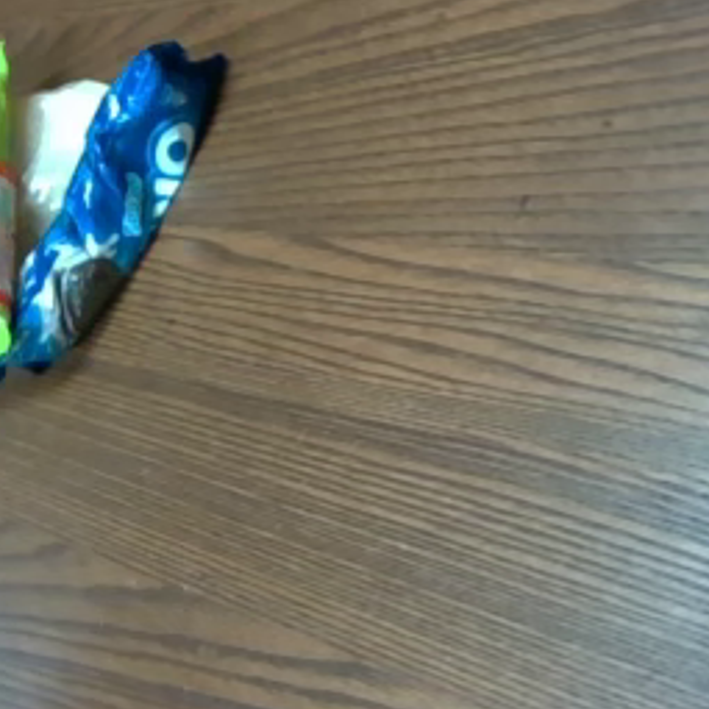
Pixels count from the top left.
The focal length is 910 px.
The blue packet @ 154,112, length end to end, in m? 0.170 m
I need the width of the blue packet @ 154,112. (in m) 0.046 m
